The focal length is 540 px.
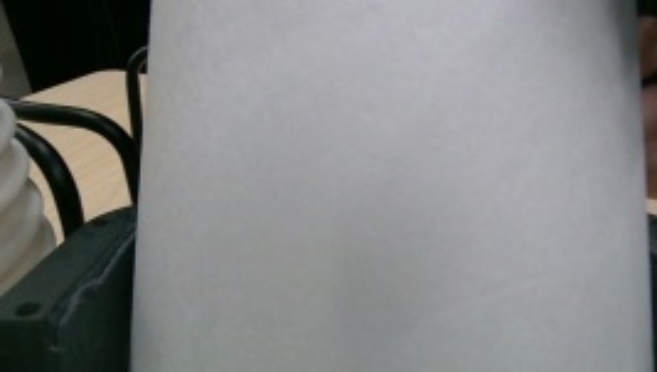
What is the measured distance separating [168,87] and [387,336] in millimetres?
40

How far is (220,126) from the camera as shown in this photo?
0.202 feet

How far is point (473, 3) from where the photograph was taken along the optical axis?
0.185 feet

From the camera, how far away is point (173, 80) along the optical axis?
2.64 inches

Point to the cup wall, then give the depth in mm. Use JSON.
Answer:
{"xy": [387, 149], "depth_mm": 55}

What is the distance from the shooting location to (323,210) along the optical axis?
0.185 feet

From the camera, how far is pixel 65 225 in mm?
151

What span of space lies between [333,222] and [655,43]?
118 millimetres

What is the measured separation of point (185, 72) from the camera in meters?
0.065

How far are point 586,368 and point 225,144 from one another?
0.156 ft

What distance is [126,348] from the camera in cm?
7.4

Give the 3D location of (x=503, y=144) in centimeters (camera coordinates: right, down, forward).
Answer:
(1.8, -0.4, 5.6)

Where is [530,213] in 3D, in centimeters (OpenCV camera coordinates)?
(2.1, 0.3, 5.7)

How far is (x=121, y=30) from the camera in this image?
1.322 m

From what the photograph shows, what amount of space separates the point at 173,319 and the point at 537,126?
4.7cm
